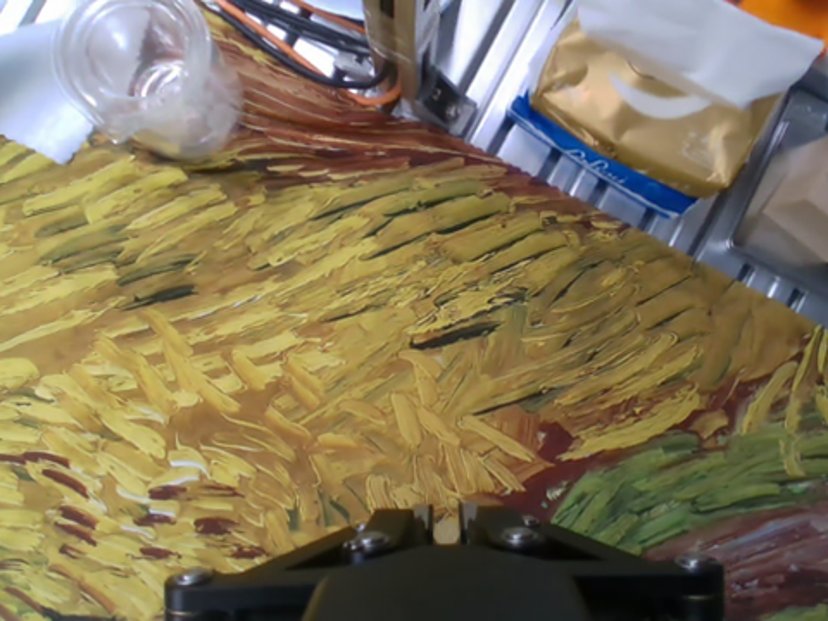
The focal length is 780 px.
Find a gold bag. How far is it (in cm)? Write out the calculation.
Position in the image: (689, 152)
Endpoints: (541, 74), (748, 151)
Size in the image = sqrt((748 - 541)**2 + (151 - 74)**2) = 221 px
Actual size ~ 13.2 cm
Distance from the camera = focal length * actual size / size in the image = 780 * 13.2 / 221 = 46.6 cm
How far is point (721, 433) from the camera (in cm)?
54.7
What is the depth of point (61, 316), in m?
0.520
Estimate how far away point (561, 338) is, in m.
0.541
